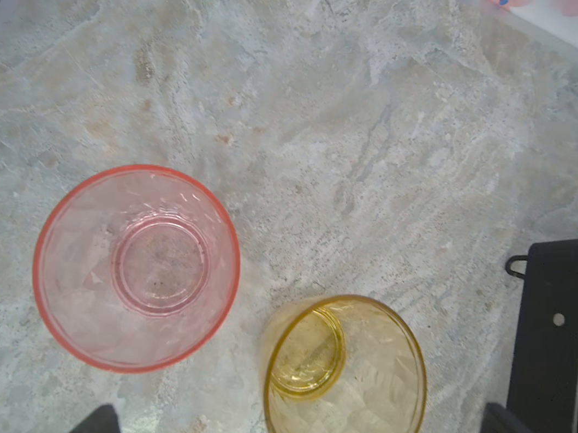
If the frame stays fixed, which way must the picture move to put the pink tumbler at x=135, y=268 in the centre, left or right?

right

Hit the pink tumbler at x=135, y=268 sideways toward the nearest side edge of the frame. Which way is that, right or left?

left

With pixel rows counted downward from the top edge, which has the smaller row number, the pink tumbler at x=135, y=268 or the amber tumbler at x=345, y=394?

the pink tumbler

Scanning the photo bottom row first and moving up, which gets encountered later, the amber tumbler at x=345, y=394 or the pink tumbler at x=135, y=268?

the pink tumbler

